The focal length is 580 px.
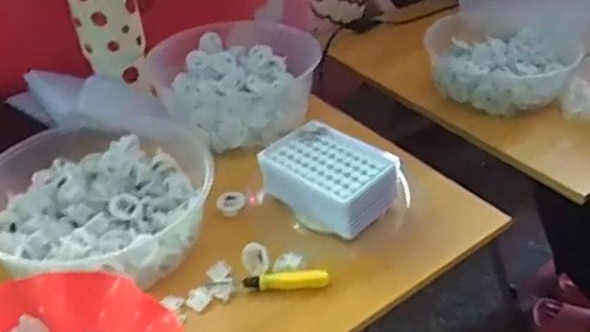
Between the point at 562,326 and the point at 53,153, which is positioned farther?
the point at 562,326

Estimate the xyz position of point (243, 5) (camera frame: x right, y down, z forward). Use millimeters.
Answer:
(-96, -306, 1118)

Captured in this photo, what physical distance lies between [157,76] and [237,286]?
40.2 centimetres

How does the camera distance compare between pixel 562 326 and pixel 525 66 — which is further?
pixel 562 326

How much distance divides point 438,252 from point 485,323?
2.243ft

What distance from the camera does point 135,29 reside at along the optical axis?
81.6 centimetres

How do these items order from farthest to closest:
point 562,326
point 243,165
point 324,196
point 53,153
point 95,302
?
point 562,326, point 243,165, point 53,153, point 324,196, point 95,302

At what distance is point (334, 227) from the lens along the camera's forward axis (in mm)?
613

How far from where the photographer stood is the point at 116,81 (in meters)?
0.83

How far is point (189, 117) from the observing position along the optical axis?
76.3cm

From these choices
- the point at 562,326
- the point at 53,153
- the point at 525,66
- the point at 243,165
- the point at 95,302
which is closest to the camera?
the point at 95,302

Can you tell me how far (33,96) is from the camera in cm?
79.5

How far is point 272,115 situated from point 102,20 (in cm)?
25.2

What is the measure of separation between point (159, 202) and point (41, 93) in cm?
28.1

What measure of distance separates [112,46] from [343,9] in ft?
1.55

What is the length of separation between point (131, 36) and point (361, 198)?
41.9cm

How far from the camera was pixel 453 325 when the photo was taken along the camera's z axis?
1219 mm

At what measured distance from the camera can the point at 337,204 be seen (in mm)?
591

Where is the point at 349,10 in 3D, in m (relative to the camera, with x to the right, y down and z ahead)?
(0.105, -0.295, 1.101)

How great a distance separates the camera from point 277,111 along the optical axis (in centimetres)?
76.1

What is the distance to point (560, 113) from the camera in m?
0.87

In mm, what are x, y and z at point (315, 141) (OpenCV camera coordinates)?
(24, -28, 665)

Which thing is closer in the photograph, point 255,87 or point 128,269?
point 128,269
